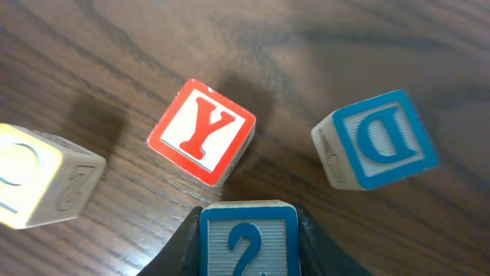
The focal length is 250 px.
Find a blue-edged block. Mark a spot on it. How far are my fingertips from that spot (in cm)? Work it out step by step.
Where the fingertips would meet: at (242, 228), depth ≈ 9.5 cm
Blue-edged block: at (261, 221), depth ≈ 7.6 cm
Forward = object depth - fingertip depth = 7.6 - 9.5 = -1.9 cm
Right of the fingertips ≈ 0.6 cm
Down from the fingertips ≈ -0.9 cm
Straight-line distance = sqrt(forward^2 + right^2 + down^2) = sqrt((-1.9)^2 + 0.6^2 + (-0.9)^2) = 2.2 cm
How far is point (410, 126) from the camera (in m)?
0.09
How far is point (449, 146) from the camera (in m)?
0.12
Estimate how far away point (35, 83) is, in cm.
12.5
